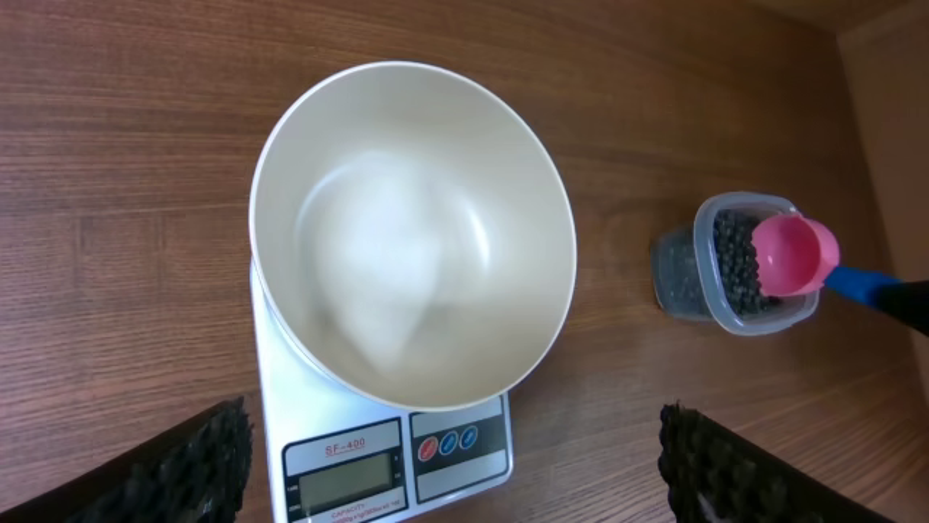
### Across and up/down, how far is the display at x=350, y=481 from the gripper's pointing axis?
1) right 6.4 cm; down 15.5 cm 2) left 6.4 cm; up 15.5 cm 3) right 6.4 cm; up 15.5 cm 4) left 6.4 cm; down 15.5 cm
4

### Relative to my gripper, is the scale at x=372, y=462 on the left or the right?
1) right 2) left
2

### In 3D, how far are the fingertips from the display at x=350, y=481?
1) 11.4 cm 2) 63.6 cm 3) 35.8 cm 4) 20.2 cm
4

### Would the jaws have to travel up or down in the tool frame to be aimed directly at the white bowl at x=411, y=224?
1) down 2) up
1

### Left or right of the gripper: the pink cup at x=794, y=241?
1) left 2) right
2

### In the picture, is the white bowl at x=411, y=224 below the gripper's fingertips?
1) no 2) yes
1

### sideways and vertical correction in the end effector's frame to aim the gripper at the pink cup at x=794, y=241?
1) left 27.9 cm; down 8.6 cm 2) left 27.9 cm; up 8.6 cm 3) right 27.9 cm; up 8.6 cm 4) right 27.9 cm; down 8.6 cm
4

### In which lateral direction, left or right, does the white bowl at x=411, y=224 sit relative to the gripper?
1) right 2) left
2

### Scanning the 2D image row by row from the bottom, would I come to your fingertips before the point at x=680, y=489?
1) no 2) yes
1

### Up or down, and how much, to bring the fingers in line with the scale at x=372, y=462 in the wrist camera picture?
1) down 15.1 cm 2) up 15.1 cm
1

